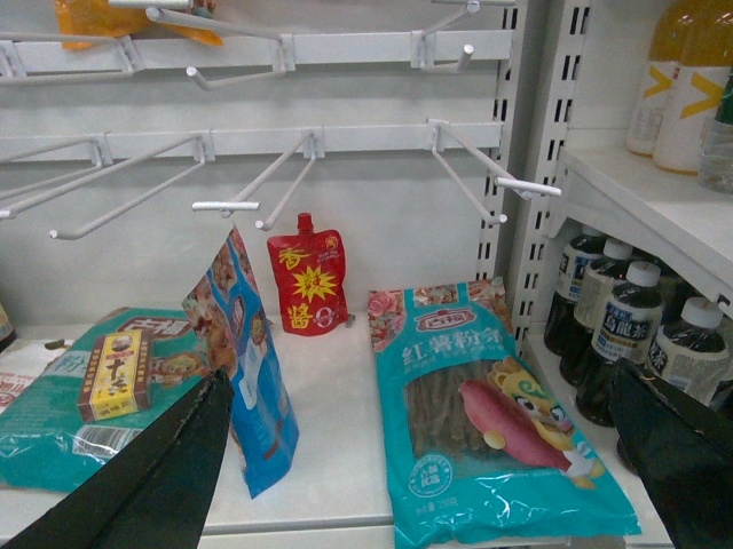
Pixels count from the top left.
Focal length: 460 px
Query: what's the in-plane offset to the teal noodle bag from the tool tip's line
Roughly is fine. Say it as you would aloud.
Result: ten centimetres to the right and twenty-seven centimetres down
Query: gripper pushed 10 centimetres where it points... still short of the teal noodle bag? (yes/no)
Result: yes
